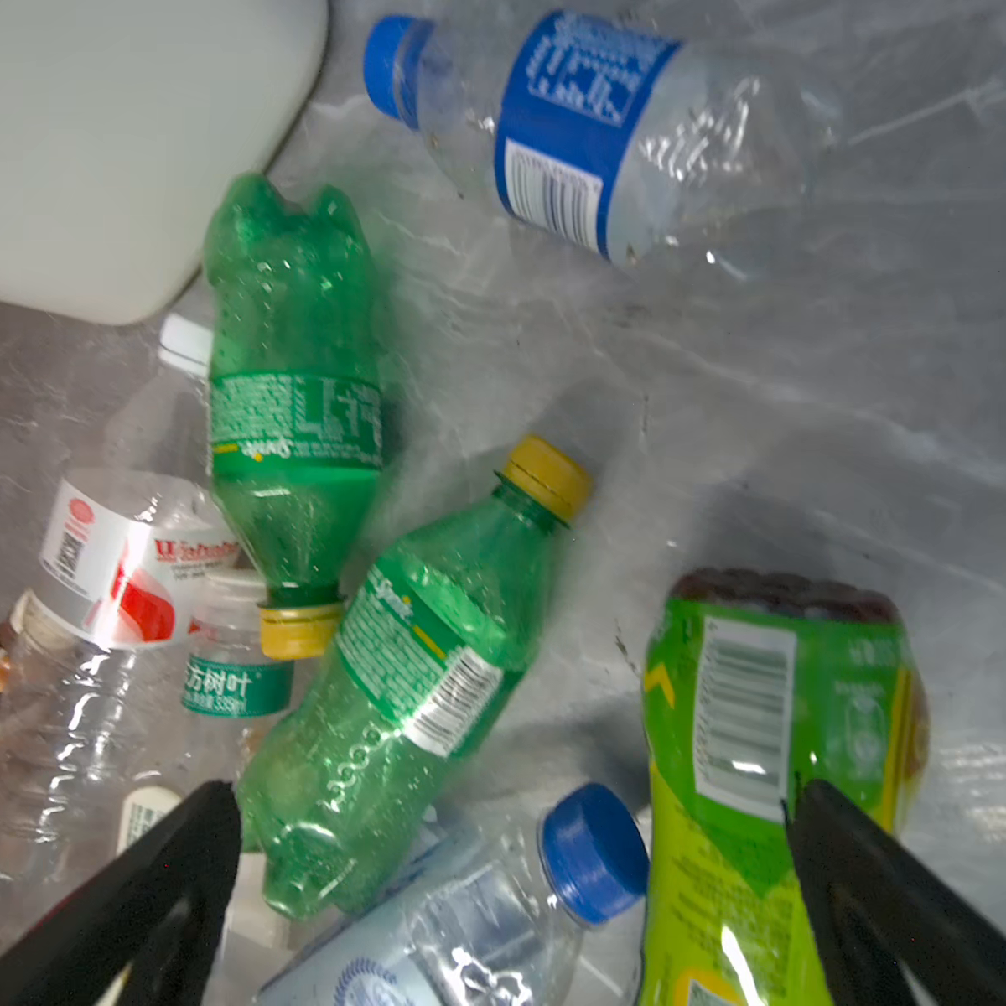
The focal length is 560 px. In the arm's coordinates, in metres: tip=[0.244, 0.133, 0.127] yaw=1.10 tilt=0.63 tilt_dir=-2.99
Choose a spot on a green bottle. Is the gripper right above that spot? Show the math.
Green bottle: at (434, 647)
Spot straight below the gripper: (632, 650)
Error right in the image ≈ -0.048 m
Error up in the image ≈ 0.009 m
Image right, in the arm's axes = (cos(yaw), sin(yaw)) = (cos(1.10), sin(1.10)) = (0.454, 0.891)
Image up, in the arm's axes = (-sin(yaw), cos(yaw)) = (-0.891, 0.454)
Move = error right × image right + error up × image up = -0.048 × (0.454, 0.891) + 0.009 × (-0.891, 0.454) = (-0.030, -0.039) m
Goal = tip + move = (0.244, 0.133) + (-0.030, -0.039) = (0.214, 0.094) m
Length of the move = √((-0.030)² + (-0.039)²) = 0.049 m
Lined up (within 0.02 m)? 0.049 ≥ 0.02, so no
